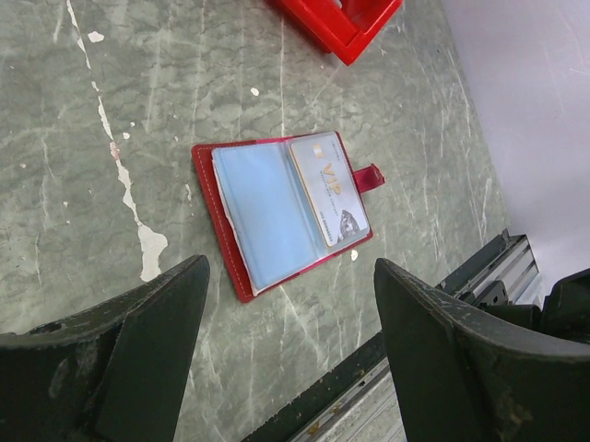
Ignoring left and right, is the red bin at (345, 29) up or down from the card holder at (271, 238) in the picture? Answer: Up
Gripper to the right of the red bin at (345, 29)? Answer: No
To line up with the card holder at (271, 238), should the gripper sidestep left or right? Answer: Left
